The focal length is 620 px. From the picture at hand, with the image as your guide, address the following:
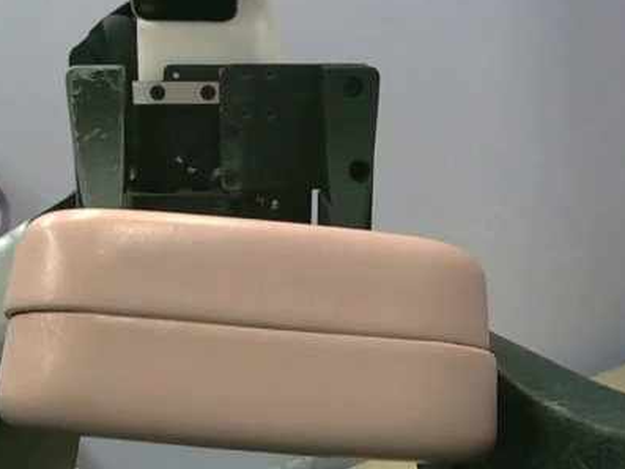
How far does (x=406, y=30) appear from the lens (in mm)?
607

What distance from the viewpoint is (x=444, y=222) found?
2.204ft

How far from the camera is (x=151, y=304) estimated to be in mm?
80

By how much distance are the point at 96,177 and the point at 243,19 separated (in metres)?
0.093

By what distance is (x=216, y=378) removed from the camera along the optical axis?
0.077m

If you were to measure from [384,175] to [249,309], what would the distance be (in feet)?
1.919

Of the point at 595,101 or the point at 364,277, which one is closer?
the point at 364,277

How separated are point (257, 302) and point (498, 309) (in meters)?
0.659

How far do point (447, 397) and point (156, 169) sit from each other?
0.196 meters

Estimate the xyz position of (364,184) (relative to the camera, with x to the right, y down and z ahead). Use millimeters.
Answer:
(18, -18, 228)

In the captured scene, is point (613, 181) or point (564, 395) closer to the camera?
point (564, 395)

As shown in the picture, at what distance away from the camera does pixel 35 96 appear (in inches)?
24.28

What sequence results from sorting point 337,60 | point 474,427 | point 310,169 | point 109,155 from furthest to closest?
point 337,60 → point 310,169 → point 109,155 → point 474,427

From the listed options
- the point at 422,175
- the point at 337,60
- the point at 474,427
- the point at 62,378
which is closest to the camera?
the point at 474,427

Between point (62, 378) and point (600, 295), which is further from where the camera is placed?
point (600, 295)

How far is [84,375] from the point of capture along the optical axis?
0.076 metres

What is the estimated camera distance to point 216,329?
7.9 cm

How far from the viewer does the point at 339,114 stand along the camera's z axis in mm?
233

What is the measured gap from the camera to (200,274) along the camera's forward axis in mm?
82

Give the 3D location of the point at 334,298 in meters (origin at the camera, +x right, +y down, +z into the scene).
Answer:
(0.003, 0.009, 0.084)

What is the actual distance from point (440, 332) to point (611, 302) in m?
0.683

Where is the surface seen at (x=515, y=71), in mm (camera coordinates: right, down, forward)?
(196, -159, 618)

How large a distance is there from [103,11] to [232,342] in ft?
1.947
